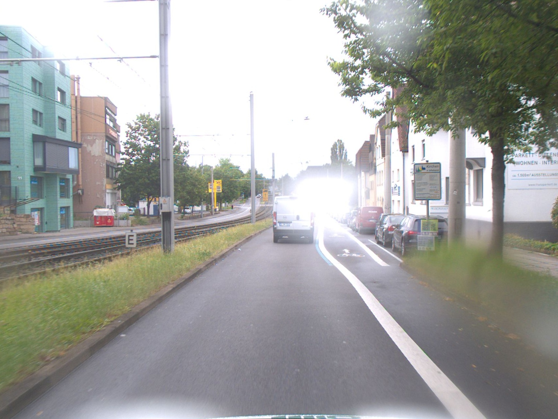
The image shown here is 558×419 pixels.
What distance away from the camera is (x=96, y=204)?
75.1 meters

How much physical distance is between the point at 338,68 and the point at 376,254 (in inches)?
417

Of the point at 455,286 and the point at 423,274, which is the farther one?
the point at 423,274

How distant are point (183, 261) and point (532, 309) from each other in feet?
29.4

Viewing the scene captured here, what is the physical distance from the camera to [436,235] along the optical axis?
18886mm

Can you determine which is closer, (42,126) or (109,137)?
(42,126)

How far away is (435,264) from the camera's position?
14.2 meters

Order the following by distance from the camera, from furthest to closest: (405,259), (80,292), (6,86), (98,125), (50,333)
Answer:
1. (98,125)
2. (6,86)
3. (405,259)
4. (80,292)
5. (50,333)

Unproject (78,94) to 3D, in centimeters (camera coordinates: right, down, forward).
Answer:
(-2611, -1421, 7358)

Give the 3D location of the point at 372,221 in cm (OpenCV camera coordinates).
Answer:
(671, 81, 4043)

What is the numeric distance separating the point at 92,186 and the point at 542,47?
72978mm

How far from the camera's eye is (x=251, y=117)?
4558 centimetres

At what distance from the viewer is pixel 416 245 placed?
19122 mm

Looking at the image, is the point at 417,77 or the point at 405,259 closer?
the point at 417,77

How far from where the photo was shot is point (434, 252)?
616 inches

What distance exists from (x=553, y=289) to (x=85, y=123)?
240 feet

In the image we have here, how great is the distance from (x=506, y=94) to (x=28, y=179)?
1985 inches

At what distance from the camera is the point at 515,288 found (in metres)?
9.09

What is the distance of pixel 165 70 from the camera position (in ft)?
54.7

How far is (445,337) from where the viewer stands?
7.10m

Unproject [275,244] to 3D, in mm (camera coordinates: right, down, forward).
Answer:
(-174, 1588, 26647)

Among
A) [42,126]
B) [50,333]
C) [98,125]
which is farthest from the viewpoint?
[98,125]

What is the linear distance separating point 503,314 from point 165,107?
11754 millimetres
